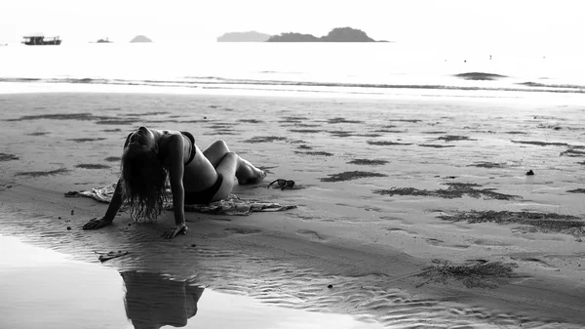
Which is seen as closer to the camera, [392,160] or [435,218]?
[435,218]

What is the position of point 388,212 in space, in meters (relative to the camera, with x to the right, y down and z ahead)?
(0.96, 0.48, 6.91)

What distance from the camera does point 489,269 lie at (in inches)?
200

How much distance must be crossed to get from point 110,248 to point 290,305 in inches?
81.9

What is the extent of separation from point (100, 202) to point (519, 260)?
4.39 m

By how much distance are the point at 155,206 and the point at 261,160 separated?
3895mm

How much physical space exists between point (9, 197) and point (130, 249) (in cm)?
274

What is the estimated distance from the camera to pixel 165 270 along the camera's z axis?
5.29 metres

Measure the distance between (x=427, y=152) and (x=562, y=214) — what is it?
409cm

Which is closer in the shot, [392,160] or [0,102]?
[392,160]

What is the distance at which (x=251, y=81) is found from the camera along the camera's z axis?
125 feet

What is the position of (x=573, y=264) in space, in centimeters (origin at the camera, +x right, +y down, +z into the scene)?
(211, 74, 520)

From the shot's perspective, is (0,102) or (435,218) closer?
(435,218)

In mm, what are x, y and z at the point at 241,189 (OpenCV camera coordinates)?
(-595, 295, 8070)

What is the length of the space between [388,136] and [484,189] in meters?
4.98

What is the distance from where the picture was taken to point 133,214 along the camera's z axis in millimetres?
6676

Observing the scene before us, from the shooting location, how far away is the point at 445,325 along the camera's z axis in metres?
4.11

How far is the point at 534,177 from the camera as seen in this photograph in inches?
343

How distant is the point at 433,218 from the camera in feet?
21.9

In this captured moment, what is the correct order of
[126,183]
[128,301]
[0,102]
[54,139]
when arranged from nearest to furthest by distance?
[128,301], [126,183], [54,139], [0,102]

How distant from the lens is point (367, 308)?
4.42 m

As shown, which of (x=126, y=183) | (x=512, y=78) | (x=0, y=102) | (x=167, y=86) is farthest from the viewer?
(x=512, y=78)

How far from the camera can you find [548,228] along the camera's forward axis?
620cm
